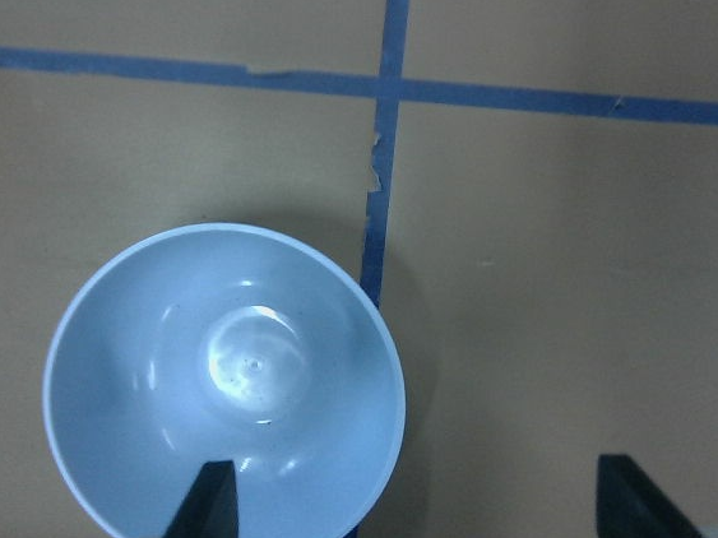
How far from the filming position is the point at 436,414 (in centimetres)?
26.5

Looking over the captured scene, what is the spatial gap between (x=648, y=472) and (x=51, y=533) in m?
0.276

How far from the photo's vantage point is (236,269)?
0.248 metres

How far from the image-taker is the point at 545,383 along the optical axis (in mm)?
261

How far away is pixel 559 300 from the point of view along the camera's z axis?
0.844ft

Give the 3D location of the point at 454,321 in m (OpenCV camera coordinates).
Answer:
(0.042, 0.023, 0.261)

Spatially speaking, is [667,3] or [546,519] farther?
[546,519]

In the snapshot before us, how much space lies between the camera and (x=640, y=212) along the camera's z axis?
252 millimetres

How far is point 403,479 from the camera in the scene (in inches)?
10.61

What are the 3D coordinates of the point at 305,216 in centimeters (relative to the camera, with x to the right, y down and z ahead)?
(-2.3, -2.3, 25.9)

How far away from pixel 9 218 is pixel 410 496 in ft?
0.718

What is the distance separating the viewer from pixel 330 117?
25.4 cm

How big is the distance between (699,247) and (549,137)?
8.1cm

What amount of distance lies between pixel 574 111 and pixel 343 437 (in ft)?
0.558

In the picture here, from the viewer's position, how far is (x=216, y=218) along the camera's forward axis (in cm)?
26.1

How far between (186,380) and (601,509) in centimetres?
18.3

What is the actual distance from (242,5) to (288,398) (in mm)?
172

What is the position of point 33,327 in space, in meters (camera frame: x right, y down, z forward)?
(-0.147, 0.026, 0.270)

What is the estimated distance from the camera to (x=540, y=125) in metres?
0.250
